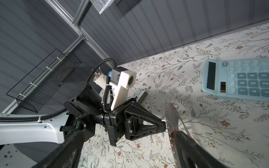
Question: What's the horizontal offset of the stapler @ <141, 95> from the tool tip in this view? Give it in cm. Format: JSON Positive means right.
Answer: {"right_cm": 5.5}

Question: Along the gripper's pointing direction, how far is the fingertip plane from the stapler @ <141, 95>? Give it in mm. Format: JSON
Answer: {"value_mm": 294}

